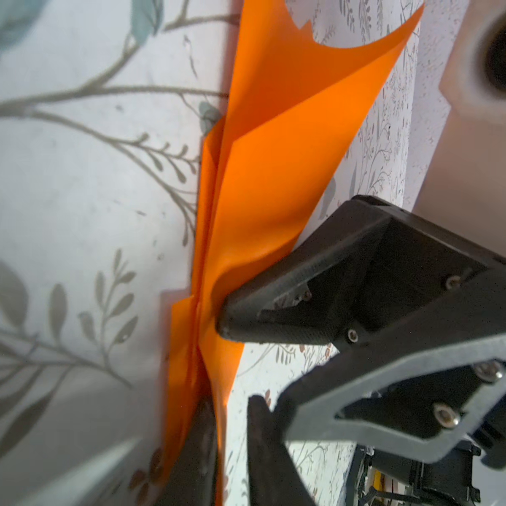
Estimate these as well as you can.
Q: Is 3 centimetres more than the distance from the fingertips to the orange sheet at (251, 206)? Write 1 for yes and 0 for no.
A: 0
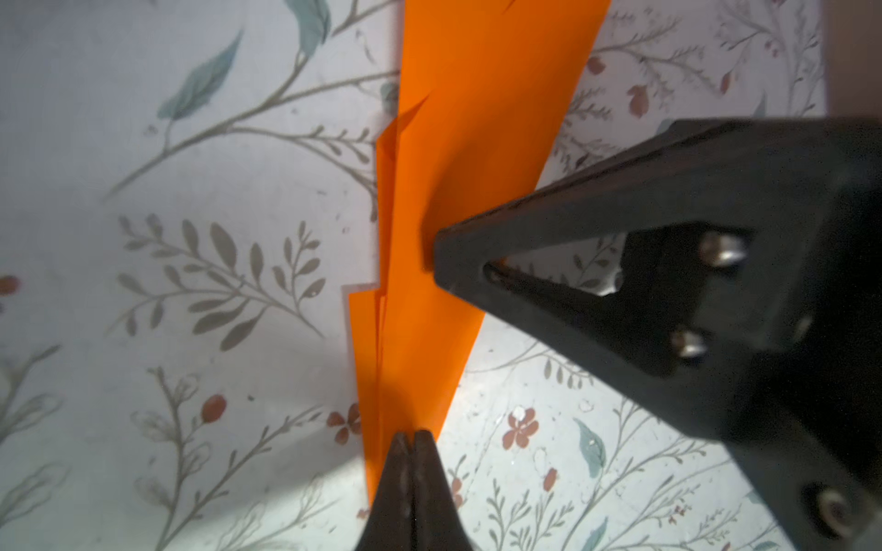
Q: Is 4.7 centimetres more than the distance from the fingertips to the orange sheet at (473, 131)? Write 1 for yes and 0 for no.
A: 0
